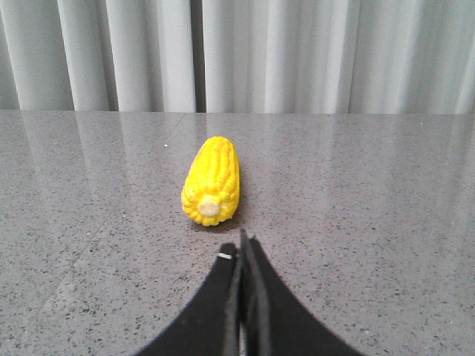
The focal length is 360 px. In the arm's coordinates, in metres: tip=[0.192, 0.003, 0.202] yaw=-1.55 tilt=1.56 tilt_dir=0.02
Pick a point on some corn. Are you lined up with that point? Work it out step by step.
Corn: pixel (213, 180)
Spot straight below the gripper: below the picture
Gap right in the picture ≈ -0.024 m
Gap up in the picture ≈ 0.184 m
Picture right, in the arm's axes = (cos(yaw), sin(yaw)) = (cos(-1.55), sin(-1.55)) = (0.021, -1.000)
Picture up, in the arm's axes = (-sin(yaw), cos(yaw)) = (1.000, 0.021)
Move = gap right · picture right + gap up · picture up = -0.024 · (0.021, -1.000) + 0.184 · (1.000, 0.021) = (0.183, 0.028) m
Goal = tip + move = (0.192, 0.003) + (0.183, 0.028) = (0.375, 0.031) m
Length of the move = √(0.183² + 0.028²) = 0.185 m
Lined up (within 0.02 m)? 0.185 ≥ 0.02, so no
